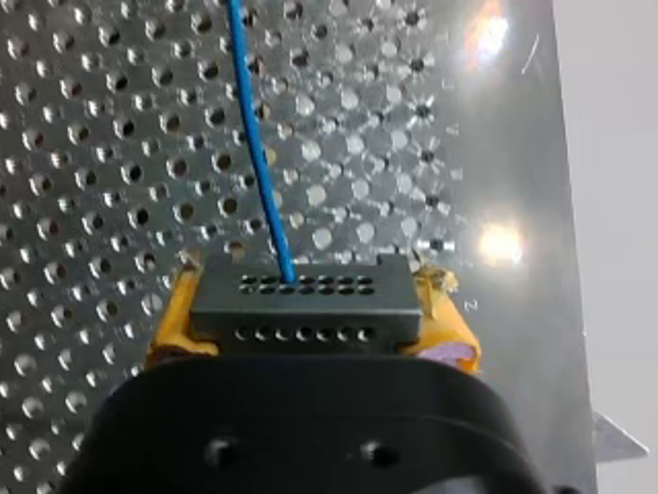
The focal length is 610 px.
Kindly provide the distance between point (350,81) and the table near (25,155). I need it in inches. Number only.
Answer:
5.9
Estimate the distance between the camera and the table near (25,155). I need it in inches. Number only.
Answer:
10.7
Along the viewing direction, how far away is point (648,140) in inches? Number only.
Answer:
11.9
